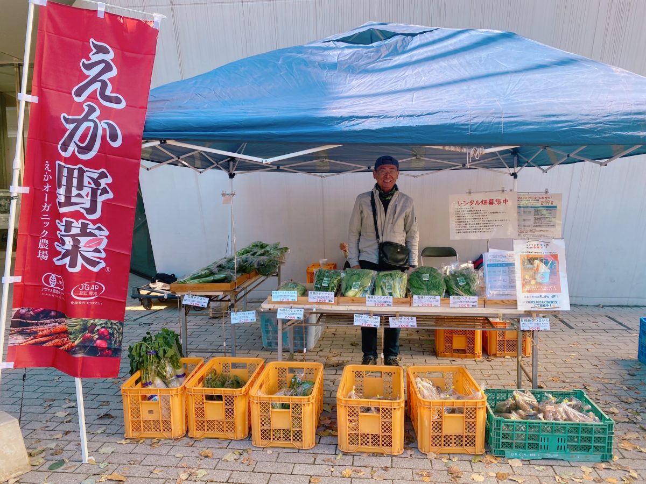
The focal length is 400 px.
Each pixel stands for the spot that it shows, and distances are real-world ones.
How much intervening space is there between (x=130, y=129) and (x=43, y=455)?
2471mm

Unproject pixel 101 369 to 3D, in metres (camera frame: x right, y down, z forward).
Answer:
(-1.55, 0.90, 2.83)

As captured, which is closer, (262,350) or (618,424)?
(618,424)

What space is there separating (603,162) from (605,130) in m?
1.29

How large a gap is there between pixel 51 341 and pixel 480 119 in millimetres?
3413

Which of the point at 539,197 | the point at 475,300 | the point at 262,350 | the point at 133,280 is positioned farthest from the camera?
the point at 133,280

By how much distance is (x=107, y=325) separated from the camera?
112 inches

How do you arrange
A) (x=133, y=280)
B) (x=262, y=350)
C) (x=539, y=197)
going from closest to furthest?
(x=539, y=197) < (x=262, y=350) < (x=133, y=280)

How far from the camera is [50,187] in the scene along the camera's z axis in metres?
2.73

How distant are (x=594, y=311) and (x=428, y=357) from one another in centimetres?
347

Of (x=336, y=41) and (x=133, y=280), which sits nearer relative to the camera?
(x=336, y=41)

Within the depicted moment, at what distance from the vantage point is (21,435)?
282 cm

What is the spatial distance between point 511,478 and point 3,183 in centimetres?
1386

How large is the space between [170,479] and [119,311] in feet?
3.91

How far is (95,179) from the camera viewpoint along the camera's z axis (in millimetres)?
2789

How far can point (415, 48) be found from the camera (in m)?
3.86

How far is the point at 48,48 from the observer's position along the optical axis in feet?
8.73

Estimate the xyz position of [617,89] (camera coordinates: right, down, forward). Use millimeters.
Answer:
(2235, -1159, 3068)

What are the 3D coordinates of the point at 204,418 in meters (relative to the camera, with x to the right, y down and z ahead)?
(-0.91, 1.37, 3.12)

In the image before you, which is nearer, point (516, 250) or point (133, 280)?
point (516, 250)

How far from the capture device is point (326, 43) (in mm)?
4070

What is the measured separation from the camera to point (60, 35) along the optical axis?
2684mm

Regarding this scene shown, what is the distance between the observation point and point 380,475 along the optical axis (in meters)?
2.69
